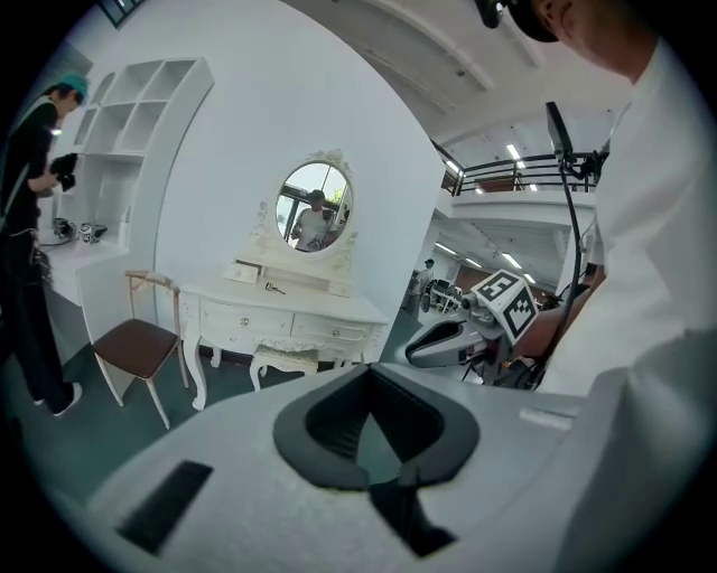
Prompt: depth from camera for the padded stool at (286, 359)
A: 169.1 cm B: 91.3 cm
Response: B

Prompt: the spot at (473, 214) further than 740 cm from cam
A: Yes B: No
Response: B

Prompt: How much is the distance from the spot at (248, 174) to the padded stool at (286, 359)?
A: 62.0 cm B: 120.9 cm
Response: B

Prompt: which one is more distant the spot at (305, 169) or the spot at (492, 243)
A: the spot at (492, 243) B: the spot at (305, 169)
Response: A

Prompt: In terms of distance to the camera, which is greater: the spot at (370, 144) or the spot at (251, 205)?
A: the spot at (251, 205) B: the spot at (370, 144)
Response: B

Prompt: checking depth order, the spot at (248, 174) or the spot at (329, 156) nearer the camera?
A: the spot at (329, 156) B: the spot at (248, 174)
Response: B

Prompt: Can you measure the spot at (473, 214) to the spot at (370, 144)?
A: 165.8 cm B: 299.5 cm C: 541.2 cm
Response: B

